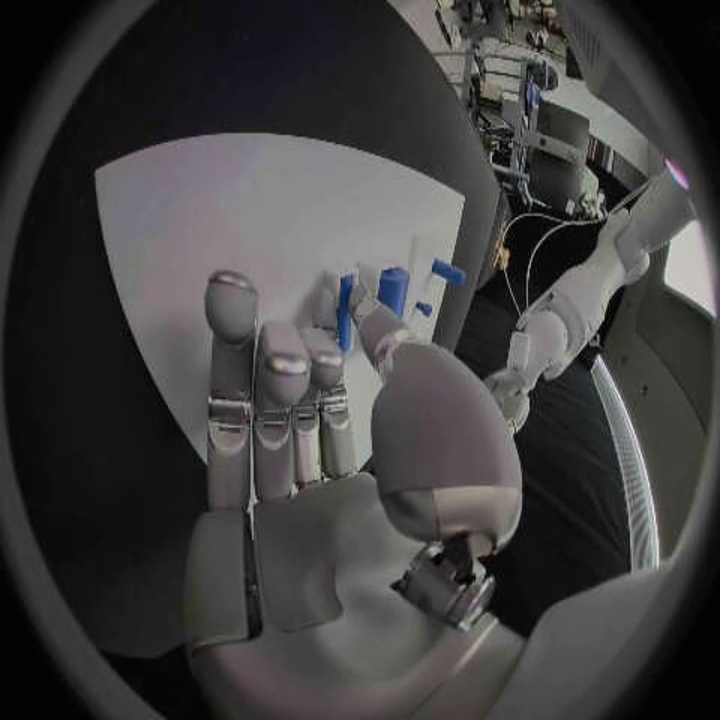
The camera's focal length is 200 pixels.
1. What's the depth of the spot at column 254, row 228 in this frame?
About 8.7 cm.
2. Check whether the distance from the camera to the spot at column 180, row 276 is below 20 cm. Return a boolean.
True
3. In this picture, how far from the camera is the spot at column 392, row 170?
About 13.6 cm.
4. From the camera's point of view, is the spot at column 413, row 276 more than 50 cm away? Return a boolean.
False
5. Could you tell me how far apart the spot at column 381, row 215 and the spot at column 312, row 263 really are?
About 7.2 cm.
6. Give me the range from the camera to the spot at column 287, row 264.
About 10.9 cm.
